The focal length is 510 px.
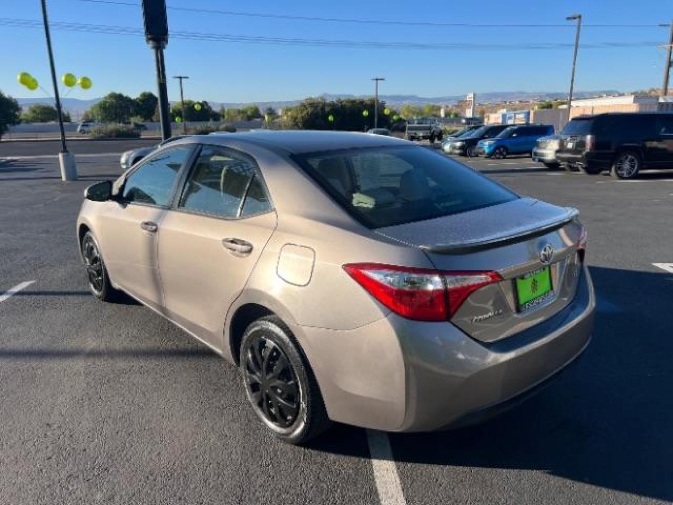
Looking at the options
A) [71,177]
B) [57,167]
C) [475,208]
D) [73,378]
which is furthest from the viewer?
[57,167]

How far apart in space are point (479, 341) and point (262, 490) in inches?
48.0

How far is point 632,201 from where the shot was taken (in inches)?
411

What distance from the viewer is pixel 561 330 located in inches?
97.0

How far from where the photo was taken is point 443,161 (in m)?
3.45

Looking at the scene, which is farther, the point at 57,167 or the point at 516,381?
the point at 57,167

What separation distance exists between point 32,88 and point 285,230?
61.4 feet

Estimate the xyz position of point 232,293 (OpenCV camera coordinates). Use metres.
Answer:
(-0.57, 0.22, 2.78)

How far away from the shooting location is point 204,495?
7.67 ft

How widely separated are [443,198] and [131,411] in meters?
2.21

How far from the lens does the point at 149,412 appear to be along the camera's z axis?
3.01 meters

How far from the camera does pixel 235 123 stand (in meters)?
70.0

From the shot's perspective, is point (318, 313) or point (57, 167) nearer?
point (318, 313)

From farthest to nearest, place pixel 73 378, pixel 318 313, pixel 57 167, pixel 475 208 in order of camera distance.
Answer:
pixel 57 167 > pixel 73 378 > pixel 475 208 > pixel 318 313

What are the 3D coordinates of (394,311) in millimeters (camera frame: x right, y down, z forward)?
(237, 243, 2100)

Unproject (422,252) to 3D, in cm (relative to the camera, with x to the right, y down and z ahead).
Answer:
(36, 0, 213)

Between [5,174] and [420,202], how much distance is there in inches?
803

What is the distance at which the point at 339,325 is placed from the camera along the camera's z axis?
2215 millimetres

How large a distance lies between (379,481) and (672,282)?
4.22m

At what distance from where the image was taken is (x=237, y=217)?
9.41 ft

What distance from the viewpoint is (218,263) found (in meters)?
2.89

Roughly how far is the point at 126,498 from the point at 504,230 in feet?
6.96

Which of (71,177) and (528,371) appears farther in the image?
(71,177)
